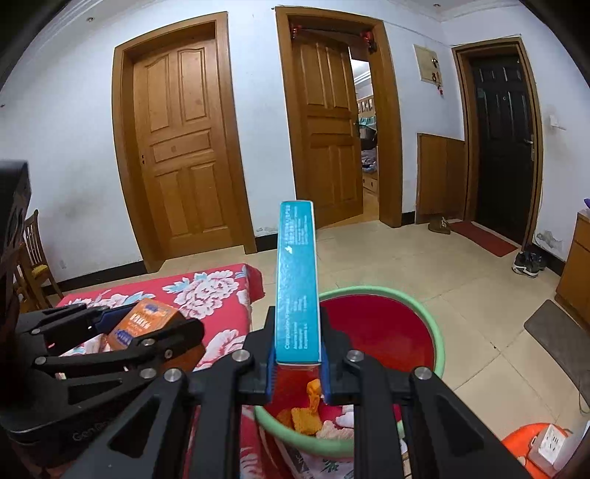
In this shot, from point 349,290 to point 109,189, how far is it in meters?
1.89

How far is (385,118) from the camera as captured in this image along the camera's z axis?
157.1cm

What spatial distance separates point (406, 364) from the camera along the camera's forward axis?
0.921 feet

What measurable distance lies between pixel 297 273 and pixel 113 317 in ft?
0.42

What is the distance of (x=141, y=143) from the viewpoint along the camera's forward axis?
1358 mm

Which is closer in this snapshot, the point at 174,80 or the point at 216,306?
the point at 216,306

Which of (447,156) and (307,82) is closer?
(307,82)

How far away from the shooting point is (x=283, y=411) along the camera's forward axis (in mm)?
332

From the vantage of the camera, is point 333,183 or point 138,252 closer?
point 138,252

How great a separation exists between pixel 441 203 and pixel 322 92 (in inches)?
62.03

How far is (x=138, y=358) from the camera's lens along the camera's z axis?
0.07 meters

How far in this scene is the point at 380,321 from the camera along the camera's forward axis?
1.055 ft

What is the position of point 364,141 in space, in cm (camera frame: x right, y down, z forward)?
(104.5, -177.4, 304.5)

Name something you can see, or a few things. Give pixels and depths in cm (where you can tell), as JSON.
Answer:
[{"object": "power strip", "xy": [546, 446]}, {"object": "chair", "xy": [35, 258]}, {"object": "green-rimmed red basin", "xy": [387, 332], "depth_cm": 31.8}, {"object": "orange box", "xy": [142, 324], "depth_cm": 11.0}]

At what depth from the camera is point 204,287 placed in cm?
36.3

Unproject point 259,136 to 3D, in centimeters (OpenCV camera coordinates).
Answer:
(-25.2, -83.1, 140.0)

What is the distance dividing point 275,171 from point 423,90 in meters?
1.59

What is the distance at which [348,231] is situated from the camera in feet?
6.41
